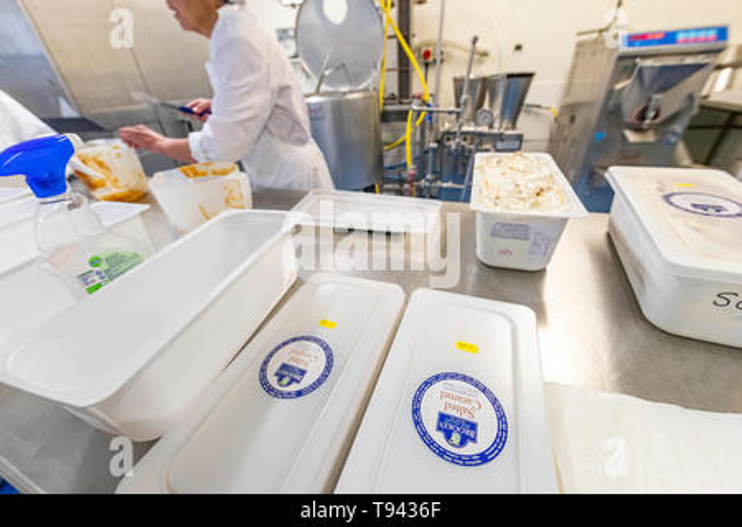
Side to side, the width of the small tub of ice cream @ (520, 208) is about 6.6 in.
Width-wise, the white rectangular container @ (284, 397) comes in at 6.6 in.
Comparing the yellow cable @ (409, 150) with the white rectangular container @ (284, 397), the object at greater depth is the yellow cable.
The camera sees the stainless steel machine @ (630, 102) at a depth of 45.7 in.
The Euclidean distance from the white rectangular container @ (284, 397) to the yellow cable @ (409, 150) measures 49.7 in.
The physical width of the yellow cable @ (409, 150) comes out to 0.8 in.
